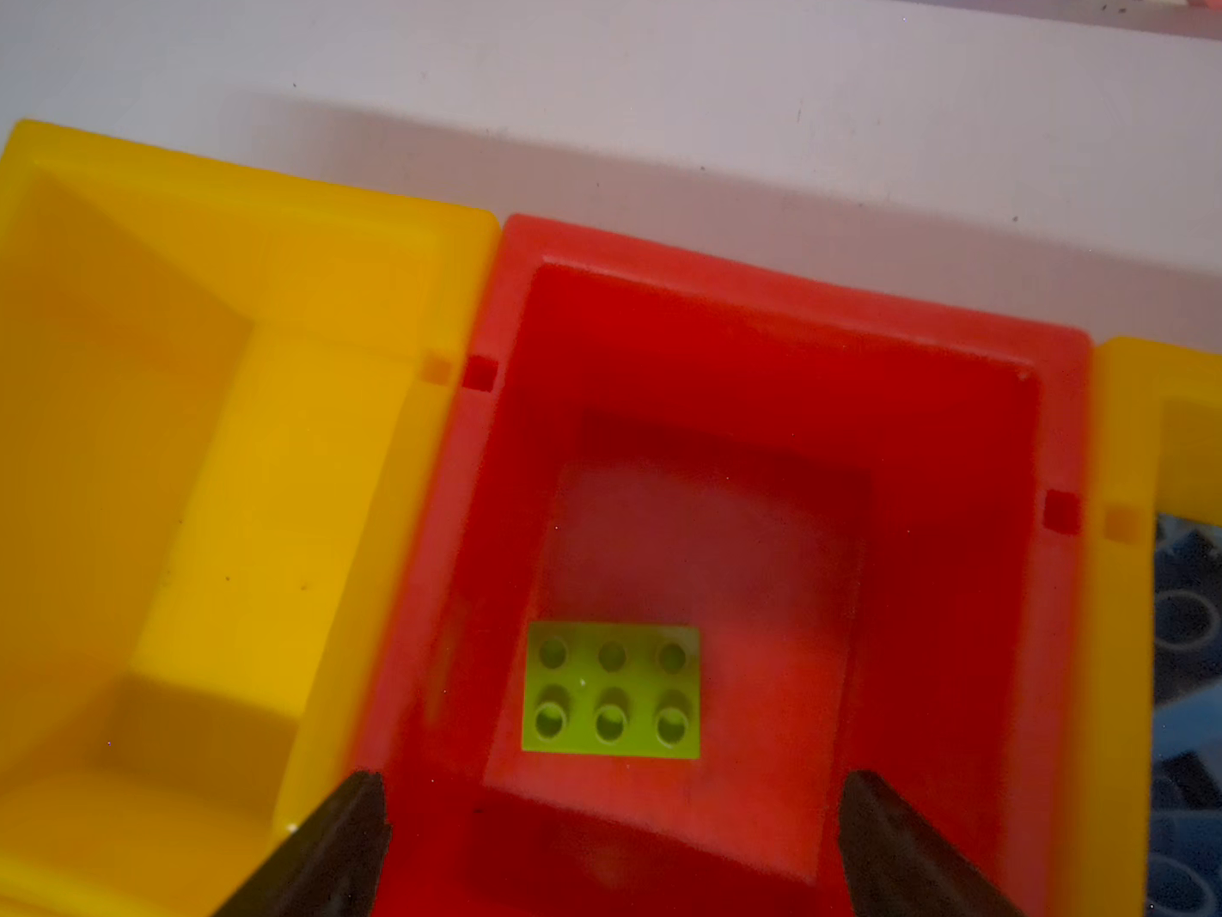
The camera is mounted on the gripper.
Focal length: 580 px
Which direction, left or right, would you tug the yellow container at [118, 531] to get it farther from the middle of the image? left
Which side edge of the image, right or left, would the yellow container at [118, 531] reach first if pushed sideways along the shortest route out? left
